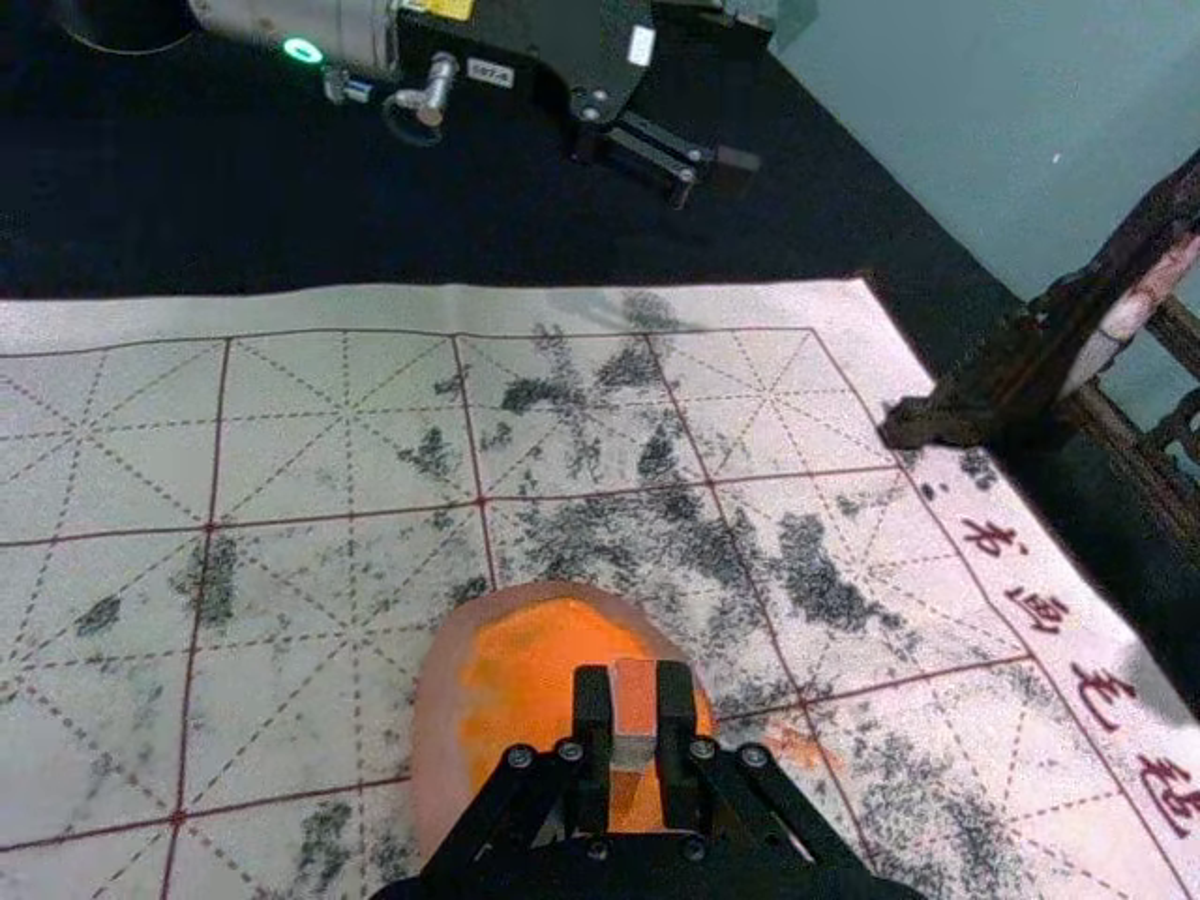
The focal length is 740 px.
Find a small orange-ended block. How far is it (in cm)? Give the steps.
Location: (630, 675)
Edge pixels: (633, 660), (635, 771)
Span in the image = sqrt((635 - 633)^2 + (771 - 660)^2) = 111 px
Actual span: about 2.3 cm
Distance from the camera = focal length * actual span / span in the image = 740 * 2.3 / 111 = 15.3 cm
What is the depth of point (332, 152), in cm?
44.6
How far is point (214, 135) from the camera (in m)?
0.441
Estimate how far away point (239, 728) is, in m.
0.223
